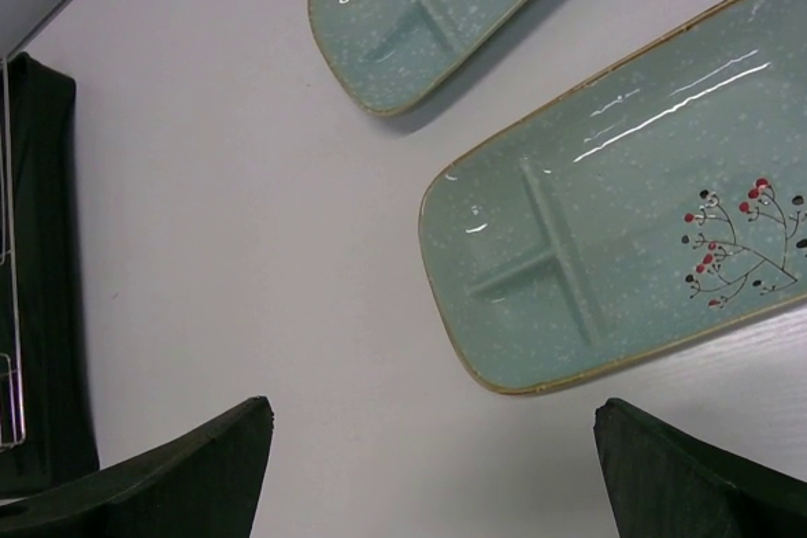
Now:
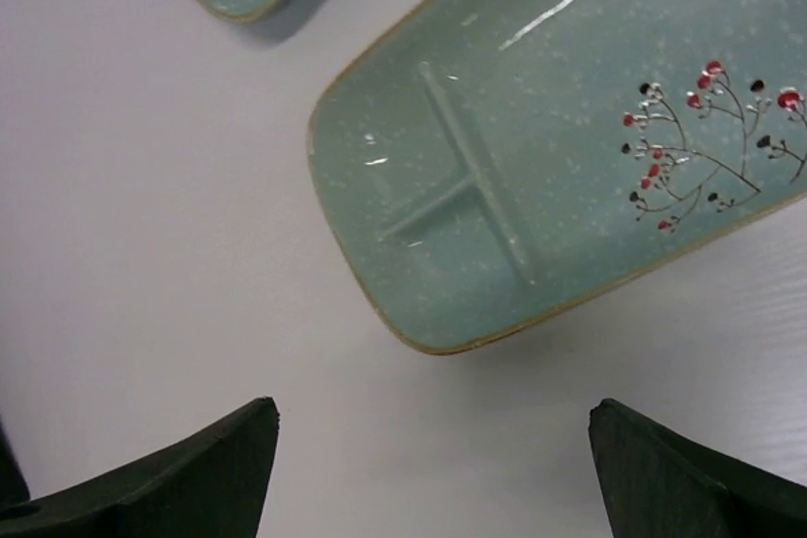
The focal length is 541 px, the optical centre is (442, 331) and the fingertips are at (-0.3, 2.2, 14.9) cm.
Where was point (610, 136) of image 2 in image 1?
[673, 229]
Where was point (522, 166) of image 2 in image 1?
[596, 246]
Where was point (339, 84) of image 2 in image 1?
[454, 166]
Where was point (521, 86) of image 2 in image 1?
[602, 184]
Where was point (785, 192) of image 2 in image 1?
out of view
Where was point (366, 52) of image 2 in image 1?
[480, 145]
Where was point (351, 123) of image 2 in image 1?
[457, 198]
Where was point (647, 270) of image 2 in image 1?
[697, 337]
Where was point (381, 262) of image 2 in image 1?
[466, 312]
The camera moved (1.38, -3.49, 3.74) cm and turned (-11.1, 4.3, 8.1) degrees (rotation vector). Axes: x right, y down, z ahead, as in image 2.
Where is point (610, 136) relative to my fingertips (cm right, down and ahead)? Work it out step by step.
Same point in image 1: (673, 229)
Lens distortion: small
Corrected for the turn = (673, 229) rotated by (11.1, -4.3, -8.1) degrees = (615, 89)
Shift in y = 89 − 136 = -47 px
Pixels from centre = 89 − 331 = -242 px
Depth = (focal length × move down − pixels from centre × move ahead) ÷ shift = (541 × (-3.49) − (-242) × 3.74) ÷ (-47) = (-1888.09 − (-905.08)) ÷ (-47) = -983.01 ÷ (-47) = 20.9 cm
Right of the camera = (x − centre x) × depth ÷ focal length = (610 − 442) × 20.9 ÷ 541 = 6.5 cm
Down from the camera = (y − centre y) × depth ÷ focal length = (136 − 331) × 20.9 ÷ 541 = -7.5 cm
From the fingertips = (right, down, depth) − fingertips = (6.5, -7.5, 20.9) − (-0.3, 2.2, 14.9) = (6.8, -9.7, 6.0) cm
If I closed now, would that point be between the fingertips? no
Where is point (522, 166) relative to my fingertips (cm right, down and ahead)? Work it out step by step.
Same point in image 1: (596, 246)
Lens distortion: small
Corrected for the turn = (596, 246) rotated by (11.1, -4.3, -8.1) degrees = (539, 117)
Shift in y = 117 − 166 = -49 px
Pixels from centre = 117 − 331 = -214 px
Depth = (focal length × move down − pixels from centre × move ahead) ÷ shift = (541 × (-3.49) − (-214) × 3.74) ÷ (-49) = (-1888.09 − (-800.36)) ÷ (-49) = -1087.73 ÷ (-49) = 22.2 cm
Right of the camera = (x − centre x) × depth ÷ focal length = (522 − 442) × 22.2 ÷ 541 = 3.3 cm
Down from the camera = (y − centre y) × depth ÷ focal length = (166 − 331) × 22.2 ÷ 541 = -6.8 cm
From the fingertips = (right, down, depth) − fingertips = (3.3, -6.8, 22.2) − (-0.3, 2.2, 14.9) = (3.6, -9.0, 7.3) cm
If I closed now, would that point be between the fingertips? no
